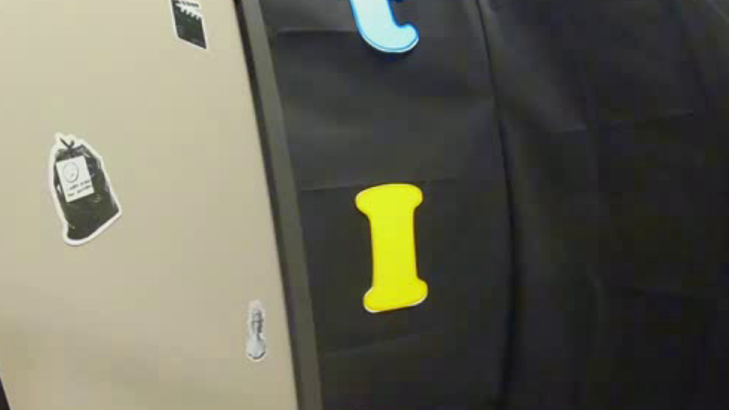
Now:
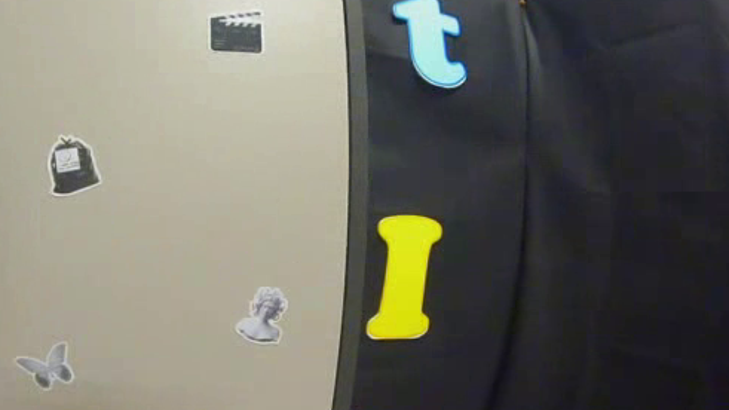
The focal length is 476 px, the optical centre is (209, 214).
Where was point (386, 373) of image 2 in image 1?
[394, 344]
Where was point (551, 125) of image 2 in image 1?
[514, 72]
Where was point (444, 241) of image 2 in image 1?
[426, 204]
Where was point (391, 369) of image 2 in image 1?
[398, 338]
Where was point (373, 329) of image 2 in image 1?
[371, 302]
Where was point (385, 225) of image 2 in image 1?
[362, 198]
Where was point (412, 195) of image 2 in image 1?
[383, 164]
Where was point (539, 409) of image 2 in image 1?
[556, 357]
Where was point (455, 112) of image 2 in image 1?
[413, 74]
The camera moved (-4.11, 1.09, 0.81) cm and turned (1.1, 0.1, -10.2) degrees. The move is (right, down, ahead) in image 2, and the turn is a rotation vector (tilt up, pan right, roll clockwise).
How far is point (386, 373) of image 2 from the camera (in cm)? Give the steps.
Match in image 1: (394, 344)
Lens distortion: too large to triangulate
Estimated depth ≈ 86.0 cm
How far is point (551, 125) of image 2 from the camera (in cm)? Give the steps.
Match in image 1: (514, 72)
Lens distortion: too large to triangulate
Estimated depth ≈ 81.3 cm
